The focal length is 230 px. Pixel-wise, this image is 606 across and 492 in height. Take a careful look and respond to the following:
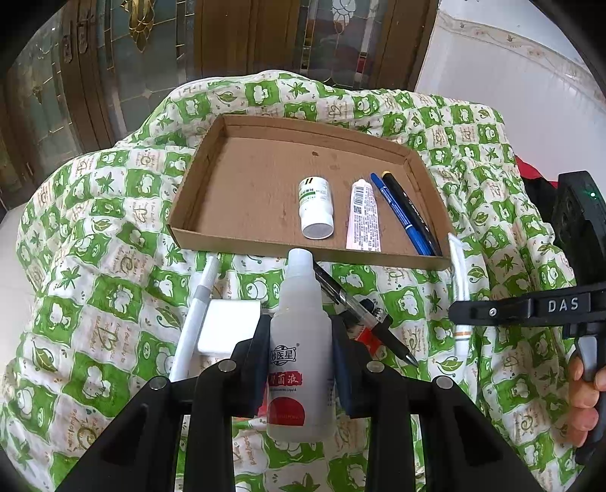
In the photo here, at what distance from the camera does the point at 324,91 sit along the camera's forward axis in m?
0.25

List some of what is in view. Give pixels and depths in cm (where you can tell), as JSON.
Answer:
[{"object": "white charger plug", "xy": [229, 329], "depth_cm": 16.9}, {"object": "cardboard tray", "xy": [265, 197], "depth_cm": 24.7}, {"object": "white pen", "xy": [193, 322], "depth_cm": 15.9}, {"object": "clear plastic bottle", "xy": [299, 288]}, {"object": "small printed tube", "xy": [363, 216], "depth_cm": 24.3}, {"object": "small white bottle", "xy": [316, 212], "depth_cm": 20.8}]

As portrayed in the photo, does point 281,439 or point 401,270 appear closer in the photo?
point 281,439

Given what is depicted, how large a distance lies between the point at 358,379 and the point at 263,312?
0.13m

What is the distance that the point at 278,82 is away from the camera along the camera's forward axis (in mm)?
244

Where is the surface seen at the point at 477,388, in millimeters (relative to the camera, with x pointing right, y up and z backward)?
(188, -135, -163)

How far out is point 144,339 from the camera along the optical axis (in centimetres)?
14.0

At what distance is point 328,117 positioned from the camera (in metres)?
0.28

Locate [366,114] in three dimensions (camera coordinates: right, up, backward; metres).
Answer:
(0.095, 0.209, -0.274)

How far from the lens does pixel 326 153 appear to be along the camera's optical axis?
31.0cm

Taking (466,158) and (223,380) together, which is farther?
(466,158)

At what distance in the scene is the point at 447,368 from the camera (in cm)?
17.9

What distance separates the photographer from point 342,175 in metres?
0.29

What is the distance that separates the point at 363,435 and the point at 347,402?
12.8cm

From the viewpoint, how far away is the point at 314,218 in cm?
20.7

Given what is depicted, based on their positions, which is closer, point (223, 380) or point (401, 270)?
point (223, 380)

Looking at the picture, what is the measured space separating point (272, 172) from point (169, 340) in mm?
217

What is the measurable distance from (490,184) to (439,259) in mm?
178
